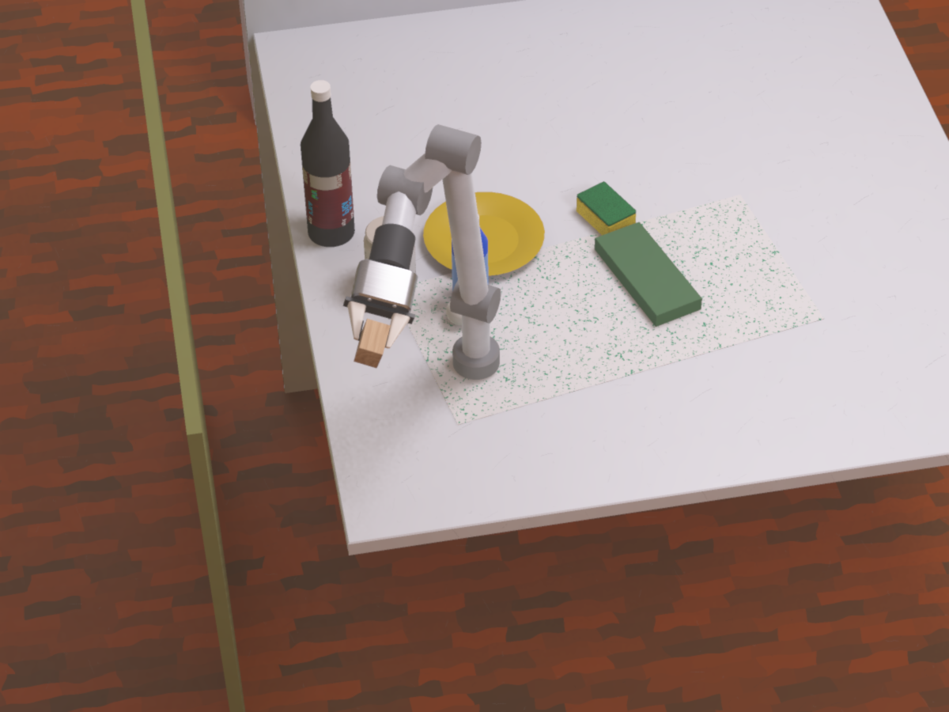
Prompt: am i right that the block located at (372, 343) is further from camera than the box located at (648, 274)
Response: No

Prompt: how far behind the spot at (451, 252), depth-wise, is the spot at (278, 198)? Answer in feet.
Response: Around 2.7 feet

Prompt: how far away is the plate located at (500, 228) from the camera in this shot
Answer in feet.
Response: Around 11.8 feet

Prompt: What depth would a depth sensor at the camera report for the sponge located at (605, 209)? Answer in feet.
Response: Around 11.7 feet

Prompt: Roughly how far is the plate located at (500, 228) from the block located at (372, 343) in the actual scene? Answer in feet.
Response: Around 2.5 feet

